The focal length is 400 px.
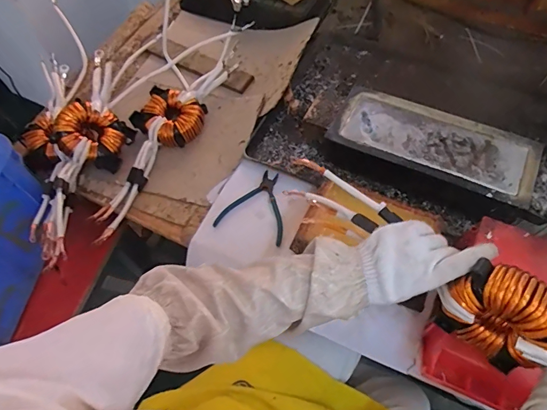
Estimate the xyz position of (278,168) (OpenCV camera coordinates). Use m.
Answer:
(0.011, -0.067, 0.753)

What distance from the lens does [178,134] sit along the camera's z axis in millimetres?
827

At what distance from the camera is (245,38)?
2.965 feet

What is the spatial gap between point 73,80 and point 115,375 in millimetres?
844

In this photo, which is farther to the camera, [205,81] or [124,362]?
[205,81]

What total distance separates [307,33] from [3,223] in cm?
69.2

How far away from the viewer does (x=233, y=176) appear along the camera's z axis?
30.20 inches

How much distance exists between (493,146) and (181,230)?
0.56 m

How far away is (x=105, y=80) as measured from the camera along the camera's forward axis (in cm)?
84.3

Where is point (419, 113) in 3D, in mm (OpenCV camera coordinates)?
(262, -165, 707)

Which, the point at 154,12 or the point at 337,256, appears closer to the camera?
the point at 337,256

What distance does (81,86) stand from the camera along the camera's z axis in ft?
3.10

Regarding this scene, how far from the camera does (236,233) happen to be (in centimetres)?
71.1

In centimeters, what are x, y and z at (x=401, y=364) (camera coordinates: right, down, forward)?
(19.0, 23.6, 58.0)

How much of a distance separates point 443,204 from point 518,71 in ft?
1.31

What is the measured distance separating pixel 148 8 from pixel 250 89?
398 millimetres

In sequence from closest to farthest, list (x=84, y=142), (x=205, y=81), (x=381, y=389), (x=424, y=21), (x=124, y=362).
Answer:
(x=124, y=362), (x=381, y=389), (x=84, y=142), (x=205, y=81), (x=424, y=21)

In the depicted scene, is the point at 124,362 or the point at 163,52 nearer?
the point at 124,362

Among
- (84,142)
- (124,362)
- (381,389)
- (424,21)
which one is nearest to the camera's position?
(124,362)

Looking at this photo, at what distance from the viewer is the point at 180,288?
0.39 metres

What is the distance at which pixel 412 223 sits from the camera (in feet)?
1.45

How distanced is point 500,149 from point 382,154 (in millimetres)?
195

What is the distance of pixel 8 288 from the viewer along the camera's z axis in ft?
2.41
